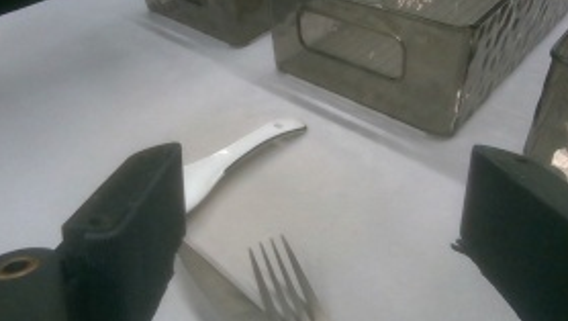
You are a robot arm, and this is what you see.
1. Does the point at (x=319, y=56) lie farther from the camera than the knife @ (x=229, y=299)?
Yes
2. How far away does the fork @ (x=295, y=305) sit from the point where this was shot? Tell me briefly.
About 8 inches from the camera.
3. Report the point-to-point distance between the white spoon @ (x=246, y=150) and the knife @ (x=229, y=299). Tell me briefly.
Best guess: 4 inches.
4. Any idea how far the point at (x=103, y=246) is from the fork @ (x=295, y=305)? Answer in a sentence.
That's roughly 6 inches.
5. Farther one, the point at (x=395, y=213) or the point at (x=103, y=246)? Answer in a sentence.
The point at (x=395, y=213) is the more distant one.
